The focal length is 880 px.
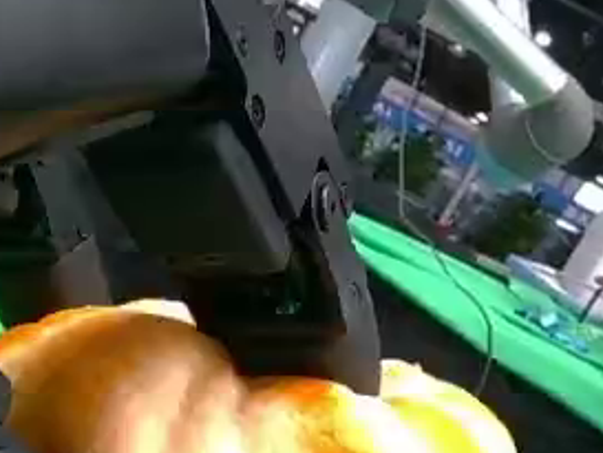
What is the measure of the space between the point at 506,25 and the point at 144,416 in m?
1.438

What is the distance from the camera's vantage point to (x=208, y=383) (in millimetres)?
133

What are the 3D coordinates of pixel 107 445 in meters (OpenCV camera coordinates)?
(-0.028, 0.032, 0.122)

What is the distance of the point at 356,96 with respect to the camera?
79.1 centimetres

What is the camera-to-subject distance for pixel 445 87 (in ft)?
16.964

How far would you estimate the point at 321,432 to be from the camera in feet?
0.429

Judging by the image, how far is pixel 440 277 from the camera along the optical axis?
89.2 cm

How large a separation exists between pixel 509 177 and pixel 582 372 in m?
0.854

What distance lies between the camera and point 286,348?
0.139 metres

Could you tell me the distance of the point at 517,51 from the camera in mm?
1479

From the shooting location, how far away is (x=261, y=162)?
11.8 centimetres

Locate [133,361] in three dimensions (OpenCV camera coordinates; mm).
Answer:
(-26, 21, 131)

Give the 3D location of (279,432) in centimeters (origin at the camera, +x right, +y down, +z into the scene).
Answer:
(-0.3, 3.1, 13.0)

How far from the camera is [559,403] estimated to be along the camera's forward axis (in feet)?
2.719

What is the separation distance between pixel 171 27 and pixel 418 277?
30.50 inches
